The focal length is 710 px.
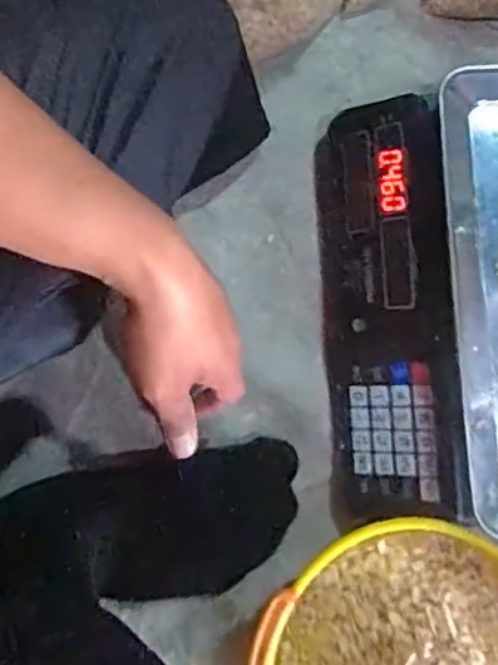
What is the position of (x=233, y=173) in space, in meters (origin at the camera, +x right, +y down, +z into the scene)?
(-0.013, -0.142, 0.613)

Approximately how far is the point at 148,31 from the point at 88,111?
6.7 cm

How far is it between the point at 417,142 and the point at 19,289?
306 millimetres

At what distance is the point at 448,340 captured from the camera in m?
0.52

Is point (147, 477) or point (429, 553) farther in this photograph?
point (147, 477)

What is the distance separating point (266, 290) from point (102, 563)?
0.791 feet

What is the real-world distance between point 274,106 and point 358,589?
15.36 inches

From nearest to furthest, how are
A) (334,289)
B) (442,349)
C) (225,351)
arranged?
(225,351)
(442,349)
(334,289)

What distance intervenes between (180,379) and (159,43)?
0.717 feet

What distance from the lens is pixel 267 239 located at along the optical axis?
0.61m

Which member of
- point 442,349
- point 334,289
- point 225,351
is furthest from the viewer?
point 334,289

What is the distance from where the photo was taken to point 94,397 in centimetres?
61.4

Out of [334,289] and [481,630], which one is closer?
[481,630]

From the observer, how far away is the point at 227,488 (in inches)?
23.68

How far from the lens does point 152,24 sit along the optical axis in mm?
445

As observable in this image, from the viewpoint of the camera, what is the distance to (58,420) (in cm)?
61.2

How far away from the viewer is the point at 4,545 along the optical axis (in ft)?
1.90

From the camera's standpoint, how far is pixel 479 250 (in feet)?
1.64

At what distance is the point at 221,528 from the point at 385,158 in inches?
12.53

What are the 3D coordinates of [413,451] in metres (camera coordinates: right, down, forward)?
(0.123, 0.084, 0.539)

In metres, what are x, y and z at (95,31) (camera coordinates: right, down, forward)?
(-0.099, -0.195, 0.440)

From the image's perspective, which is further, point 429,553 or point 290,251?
point 290,251

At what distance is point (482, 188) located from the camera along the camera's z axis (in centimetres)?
49.7
